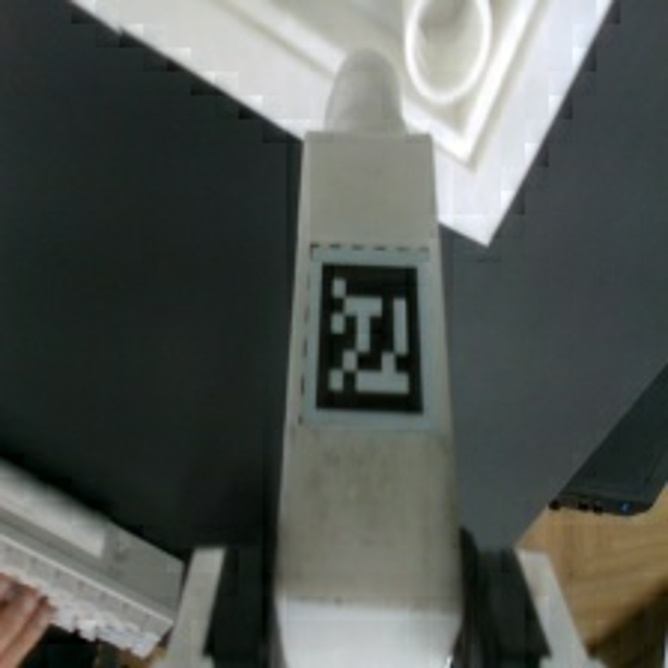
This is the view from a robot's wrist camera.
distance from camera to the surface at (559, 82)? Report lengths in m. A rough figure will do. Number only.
0.18
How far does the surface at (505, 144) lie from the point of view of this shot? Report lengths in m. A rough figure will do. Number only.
0.20
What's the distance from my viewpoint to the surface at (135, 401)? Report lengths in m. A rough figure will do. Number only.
0.33
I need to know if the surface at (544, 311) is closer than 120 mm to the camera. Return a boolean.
false
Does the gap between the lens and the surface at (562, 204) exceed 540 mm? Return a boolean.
false
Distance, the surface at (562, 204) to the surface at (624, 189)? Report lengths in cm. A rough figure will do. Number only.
3
